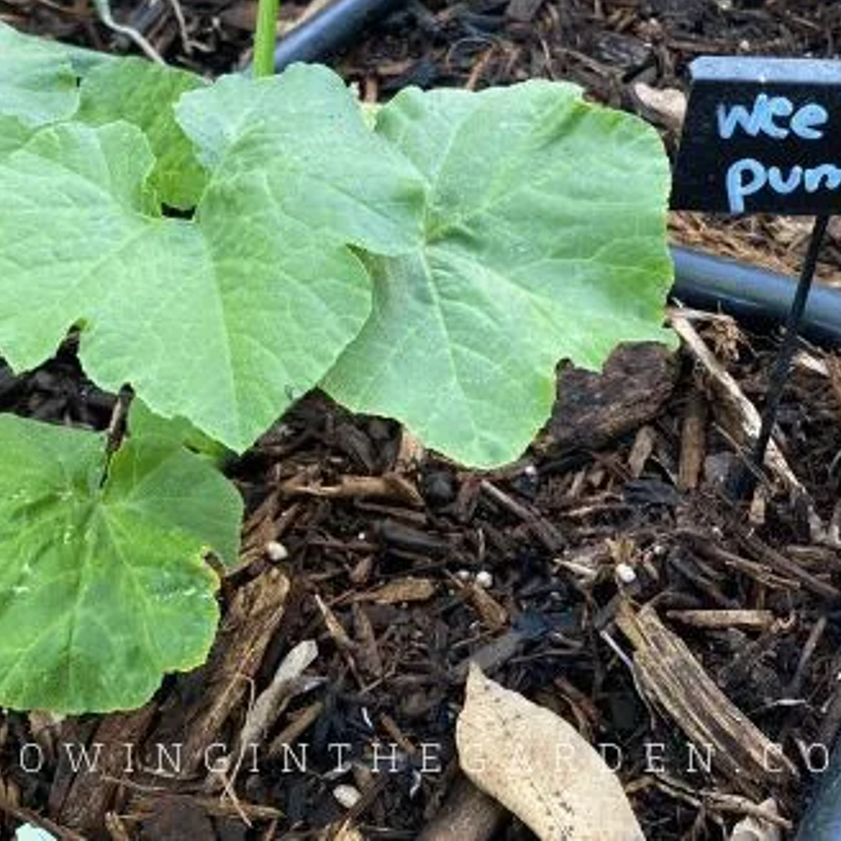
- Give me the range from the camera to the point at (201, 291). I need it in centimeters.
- 53.8 centimetres
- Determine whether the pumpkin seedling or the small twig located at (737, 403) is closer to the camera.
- The pumpkin seedling
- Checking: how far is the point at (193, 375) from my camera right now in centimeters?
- 52.7 centimetres
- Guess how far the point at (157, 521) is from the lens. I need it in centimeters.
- 59.2 centimetres
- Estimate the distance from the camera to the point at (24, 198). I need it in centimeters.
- 54.6 centimetres
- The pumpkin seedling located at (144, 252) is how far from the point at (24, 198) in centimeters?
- 3.5 centimetres
